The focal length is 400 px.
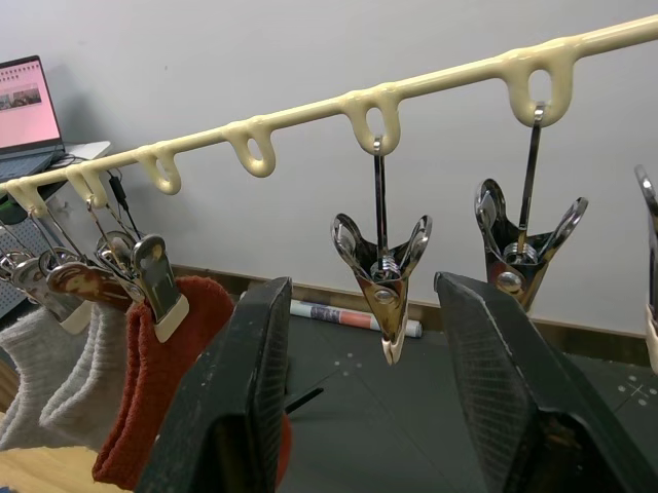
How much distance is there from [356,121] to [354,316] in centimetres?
101.8

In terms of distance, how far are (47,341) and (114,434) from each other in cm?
6.8

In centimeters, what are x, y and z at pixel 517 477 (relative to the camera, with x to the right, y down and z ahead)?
(3.1, 3.8, 6.4)

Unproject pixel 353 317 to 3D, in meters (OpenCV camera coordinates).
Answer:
(0.068, 0.210, 1.133)

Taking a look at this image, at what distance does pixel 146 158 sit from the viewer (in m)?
0.177

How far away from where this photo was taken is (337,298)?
118.7cm

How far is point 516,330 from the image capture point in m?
0.071

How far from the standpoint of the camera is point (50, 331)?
20.2cm

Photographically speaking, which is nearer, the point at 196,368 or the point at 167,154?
the point at 196,368

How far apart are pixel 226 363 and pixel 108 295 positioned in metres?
0.141

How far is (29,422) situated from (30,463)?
0.562ft

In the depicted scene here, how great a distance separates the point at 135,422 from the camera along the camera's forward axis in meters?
0.169

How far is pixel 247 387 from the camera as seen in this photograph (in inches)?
2.47

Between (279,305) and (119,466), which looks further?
(119,466)

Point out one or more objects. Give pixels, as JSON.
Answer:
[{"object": "dark metal clip", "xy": [382, 274]}]

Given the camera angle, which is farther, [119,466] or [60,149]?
[60,149]

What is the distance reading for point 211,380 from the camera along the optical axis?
2.54 inches

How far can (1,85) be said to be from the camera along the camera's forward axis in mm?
1017
